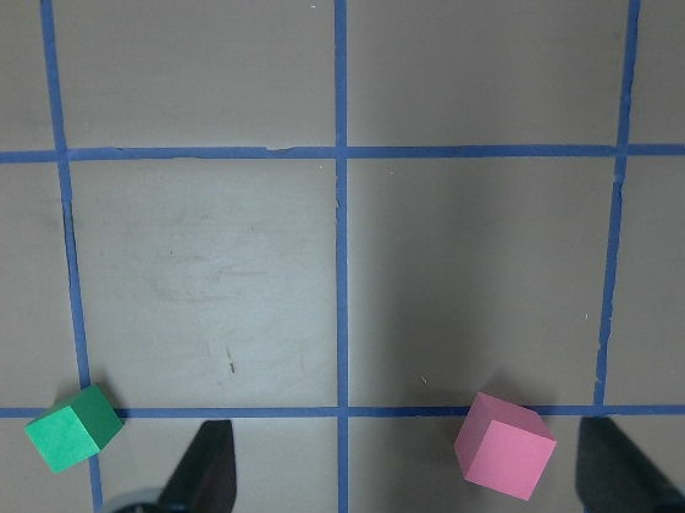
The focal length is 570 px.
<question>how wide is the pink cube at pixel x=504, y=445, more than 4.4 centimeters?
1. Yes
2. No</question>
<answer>1.</answer>
